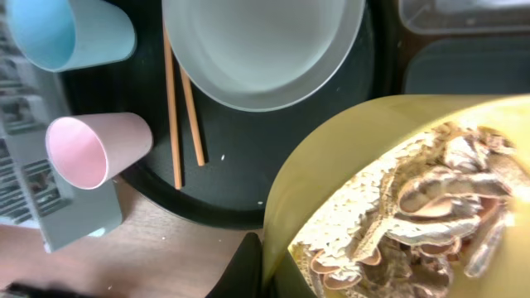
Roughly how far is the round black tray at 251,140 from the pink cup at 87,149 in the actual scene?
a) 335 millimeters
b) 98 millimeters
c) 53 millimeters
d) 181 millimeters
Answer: d
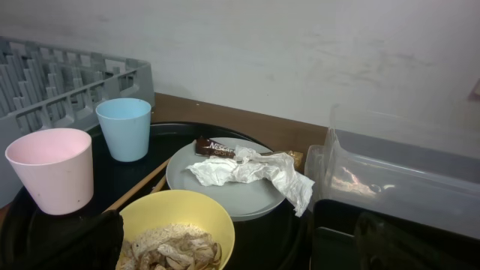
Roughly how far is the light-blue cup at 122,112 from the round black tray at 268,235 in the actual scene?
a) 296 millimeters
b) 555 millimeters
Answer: a
